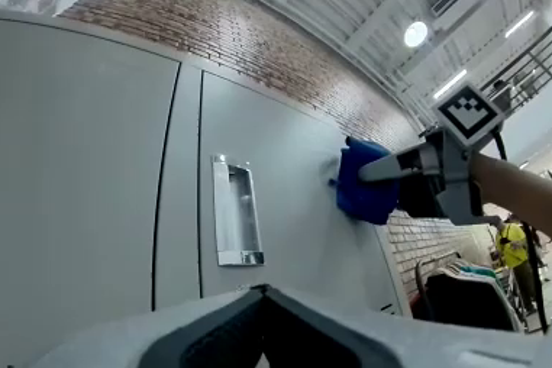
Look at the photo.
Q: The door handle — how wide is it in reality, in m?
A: 0.04
